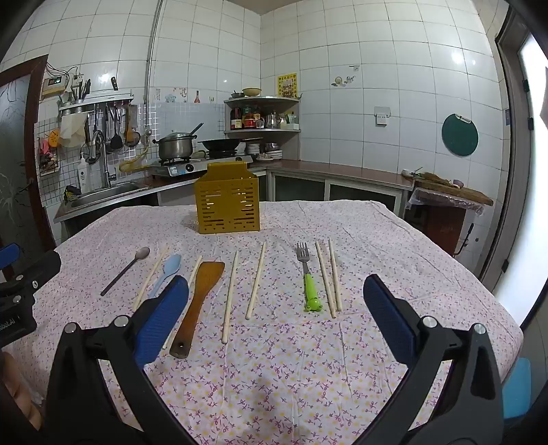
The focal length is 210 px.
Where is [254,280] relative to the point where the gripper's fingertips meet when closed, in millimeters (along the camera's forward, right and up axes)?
(208, -33, -65)

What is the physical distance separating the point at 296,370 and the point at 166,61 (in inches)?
79.53

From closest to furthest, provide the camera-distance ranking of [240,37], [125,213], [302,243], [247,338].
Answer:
[247,338], [302,243], [125,213], [240,37]

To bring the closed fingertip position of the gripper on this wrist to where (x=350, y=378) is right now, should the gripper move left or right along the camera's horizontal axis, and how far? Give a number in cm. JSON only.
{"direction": "right", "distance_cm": 7.9}

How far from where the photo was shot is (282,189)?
1.69 metres

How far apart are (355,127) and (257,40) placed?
1612 millimetres

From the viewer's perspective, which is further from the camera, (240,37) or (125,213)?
(240,37)

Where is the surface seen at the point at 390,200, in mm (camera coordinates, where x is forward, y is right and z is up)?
(1133, 702, 110)

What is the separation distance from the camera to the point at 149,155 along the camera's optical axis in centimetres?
140.9

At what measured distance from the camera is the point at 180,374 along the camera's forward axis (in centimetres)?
16.4

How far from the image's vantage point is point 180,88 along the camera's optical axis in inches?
56.23

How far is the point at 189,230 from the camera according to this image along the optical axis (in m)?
0.51

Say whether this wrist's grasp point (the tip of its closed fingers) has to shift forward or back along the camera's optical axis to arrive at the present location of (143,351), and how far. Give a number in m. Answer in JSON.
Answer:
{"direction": "back", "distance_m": 0.072}

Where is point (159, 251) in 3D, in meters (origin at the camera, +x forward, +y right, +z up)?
(0.413, -0.252, -0.072)

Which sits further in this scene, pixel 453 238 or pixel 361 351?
pixel 453 238

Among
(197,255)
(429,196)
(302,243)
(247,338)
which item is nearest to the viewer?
(247,338)

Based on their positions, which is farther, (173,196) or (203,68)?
(203,68)

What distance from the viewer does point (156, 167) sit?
1234mm

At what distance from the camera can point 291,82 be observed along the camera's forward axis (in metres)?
1.88

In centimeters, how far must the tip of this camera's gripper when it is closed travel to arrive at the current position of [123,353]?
9.8

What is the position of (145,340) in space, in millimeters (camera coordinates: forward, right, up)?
(60, -49, -47)

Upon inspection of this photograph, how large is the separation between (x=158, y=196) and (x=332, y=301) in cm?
106.7

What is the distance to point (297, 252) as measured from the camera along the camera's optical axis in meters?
0.42

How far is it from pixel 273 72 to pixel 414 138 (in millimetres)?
1614

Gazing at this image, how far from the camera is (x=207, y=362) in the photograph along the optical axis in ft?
0.61

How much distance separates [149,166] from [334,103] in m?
1.68

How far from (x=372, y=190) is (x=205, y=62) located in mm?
1817
